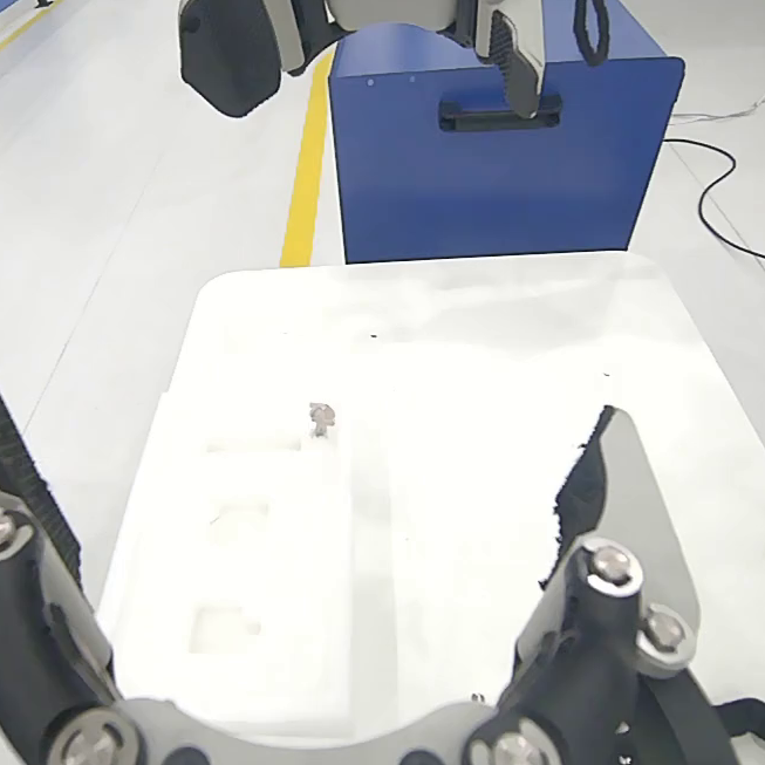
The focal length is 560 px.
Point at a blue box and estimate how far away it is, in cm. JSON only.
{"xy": [421, 190], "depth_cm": 75.6}
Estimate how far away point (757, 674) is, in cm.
38.5
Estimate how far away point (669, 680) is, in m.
0.079
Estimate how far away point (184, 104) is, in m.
2.769
